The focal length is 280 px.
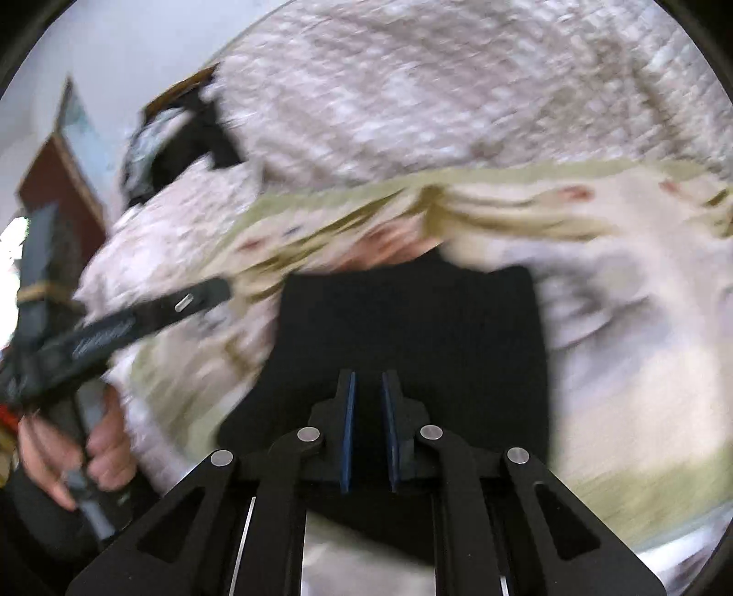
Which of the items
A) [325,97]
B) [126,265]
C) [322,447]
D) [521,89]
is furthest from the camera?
[325,97]

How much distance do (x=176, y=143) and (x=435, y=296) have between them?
2.235 feet

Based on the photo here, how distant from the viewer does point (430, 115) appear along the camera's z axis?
389mm

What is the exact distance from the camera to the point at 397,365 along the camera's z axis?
0.168 m

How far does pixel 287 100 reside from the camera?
1.460 ft

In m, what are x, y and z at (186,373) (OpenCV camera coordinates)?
(-0.202, 0.075, 0.268)

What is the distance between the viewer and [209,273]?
1.349 ft

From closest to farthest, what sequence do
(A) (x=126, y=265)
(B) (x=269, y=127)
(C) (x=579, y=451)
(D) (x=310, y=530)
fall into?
(C) (x=579, y=451) → (D) (x=310, y=530) → (A) (x=126, y=265) → (B) (x=269, y=127)

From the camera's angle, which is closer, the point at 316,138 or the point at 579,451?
the point at 579,451

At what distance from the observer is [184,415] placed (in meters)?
0.227

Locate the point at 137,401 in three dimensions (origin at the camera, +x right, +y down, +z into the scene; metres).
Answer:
(-0.299, 0.124, 0.267)

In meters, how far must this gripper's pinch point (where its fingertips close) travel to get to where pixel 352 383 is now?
0.018

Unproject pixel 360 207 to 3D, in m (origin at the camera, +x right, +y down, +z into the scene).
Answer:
(-0.007, -0.155, 0.417)

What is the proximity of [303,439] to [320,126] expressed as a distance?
21.64 inches

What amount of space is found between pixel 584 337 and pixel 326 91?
1.819ft

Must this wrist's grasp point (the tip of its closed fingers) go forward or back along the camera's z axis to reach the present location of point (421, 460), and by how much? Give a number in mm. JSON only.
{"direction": "back", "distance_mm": 59}

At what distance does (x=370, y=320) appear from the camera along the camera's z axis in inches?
7.98

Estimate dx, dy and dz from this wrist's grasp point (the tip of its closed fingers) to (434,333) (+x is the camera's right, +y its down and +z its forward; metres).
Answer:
(0.044, -0.020, 0.052)

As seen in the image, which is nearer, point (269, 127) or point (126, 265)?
point (126, 265)

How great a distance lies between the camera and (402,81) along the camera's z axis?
0.370 m

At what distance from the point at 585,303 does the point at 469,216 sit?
0.579 feet

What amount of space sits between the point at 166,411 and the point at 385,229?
32.6 cm

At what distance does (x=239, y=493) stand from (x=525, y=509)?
0.245ft

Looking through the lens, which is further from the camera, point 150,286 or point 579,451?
point 150,286

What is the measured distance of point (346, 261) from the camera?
0.306m

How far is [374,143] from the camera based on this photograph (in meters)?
0.448

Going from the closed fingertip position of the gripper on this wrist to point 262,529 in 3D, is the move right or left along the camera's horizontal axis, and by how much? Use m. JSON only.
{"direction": "left", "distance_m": 0.023}
